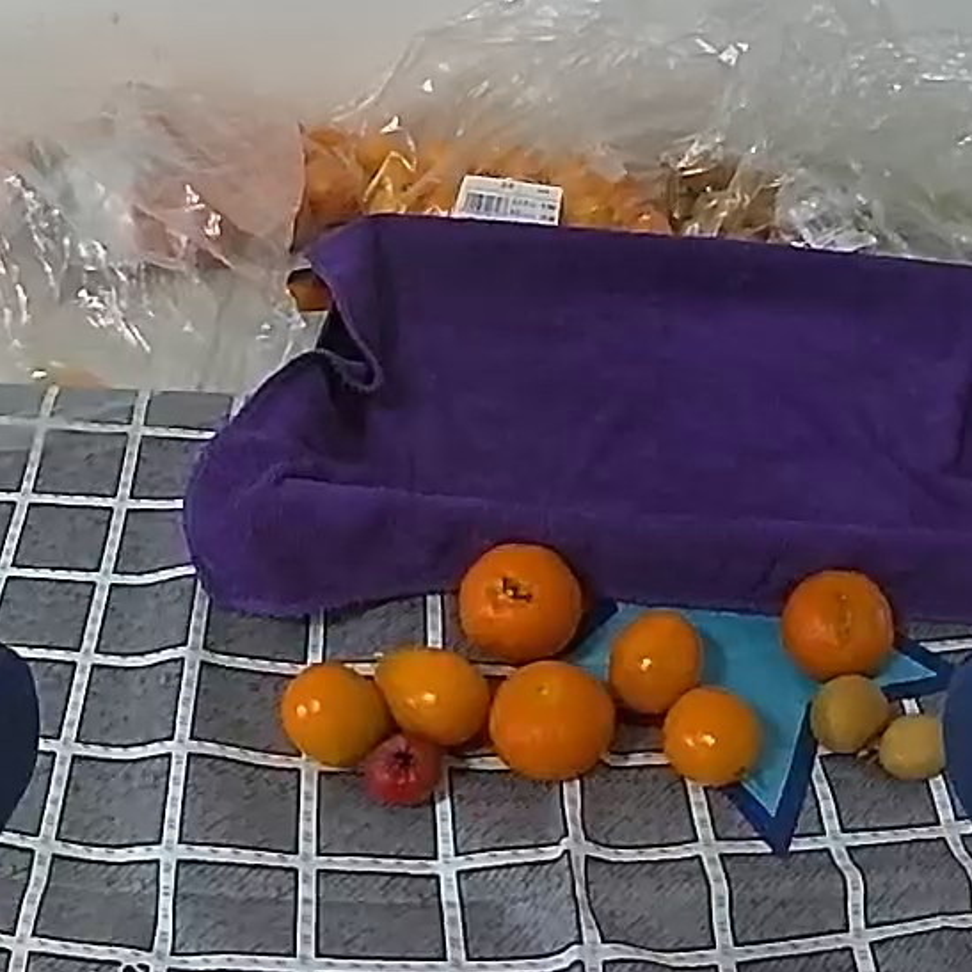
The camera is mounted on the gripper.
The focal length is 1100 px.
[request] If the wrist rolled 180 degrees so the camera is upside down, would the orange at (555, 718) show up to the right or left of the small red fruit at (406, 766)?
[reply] left
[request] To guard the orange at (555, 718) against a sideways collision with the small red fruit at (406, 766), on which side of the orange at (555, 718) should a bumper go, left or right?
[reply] left
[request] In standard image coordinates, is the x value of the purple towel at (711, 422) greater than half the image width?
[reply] yes
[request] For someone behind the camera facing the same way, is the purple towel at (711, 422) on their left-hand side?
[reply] no
